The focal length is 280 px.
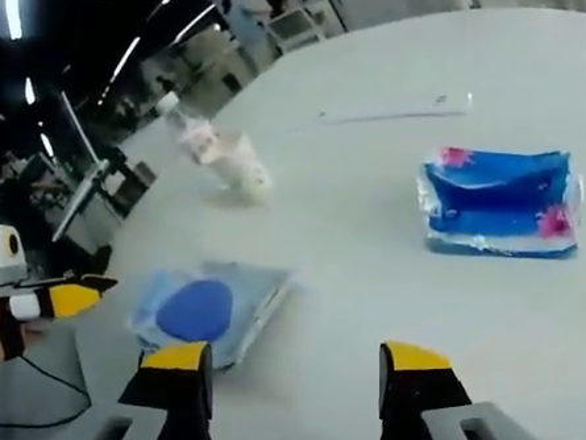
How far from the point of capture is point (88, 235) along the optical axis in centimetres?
165.2

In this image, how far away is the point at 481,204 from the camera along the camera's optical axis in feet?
0.607

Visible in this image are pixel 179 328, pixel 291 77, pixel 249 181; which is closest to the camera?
pixel 179 328

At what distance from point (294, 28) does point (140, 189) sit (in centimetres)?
240.3

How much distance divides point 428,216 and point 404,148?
12.2 cm

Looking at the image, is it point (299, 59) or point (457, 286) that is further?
point (299, 59)

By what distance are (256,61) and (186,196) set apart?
3.493m

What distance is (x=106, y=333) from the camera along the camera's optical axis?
14.27 inches

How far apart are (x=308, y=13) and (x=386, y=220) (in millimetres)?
2822

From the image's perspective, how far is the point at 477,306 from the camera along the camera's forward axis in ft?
0.497

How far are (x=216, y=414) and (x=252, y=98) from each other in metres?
0.783

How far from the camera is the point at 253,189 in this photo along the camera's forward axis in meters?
0.364

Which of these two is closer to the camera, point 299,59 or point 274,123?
point 274,123

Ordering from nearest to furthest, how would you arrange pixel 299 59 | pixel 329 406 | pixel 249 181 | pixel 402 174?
1. pixel 329 406
2. pixel 402 174
3. pixel 249 181
4. pixel 299 59

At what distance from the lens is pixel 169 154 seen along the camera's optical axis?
2.053m

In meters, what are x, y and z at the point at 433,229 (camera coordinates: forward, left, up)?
(0.198, -0.109, -0.008)

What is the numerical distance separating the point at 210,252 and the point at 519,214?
0.343m

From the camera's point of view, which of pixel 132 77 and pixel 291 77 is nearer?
pixel 291 77

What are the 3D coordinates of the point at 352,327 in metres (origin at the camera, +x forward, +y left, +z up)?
(0.193, -0.044, -0.079)

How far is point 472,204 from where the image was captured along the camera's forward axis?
190mm

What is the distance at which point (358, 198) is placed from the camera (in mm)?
277

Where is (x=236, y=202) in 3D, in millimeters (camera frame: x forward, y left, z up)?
(398, 82, 26)

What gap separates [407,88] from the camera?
37.0 cm
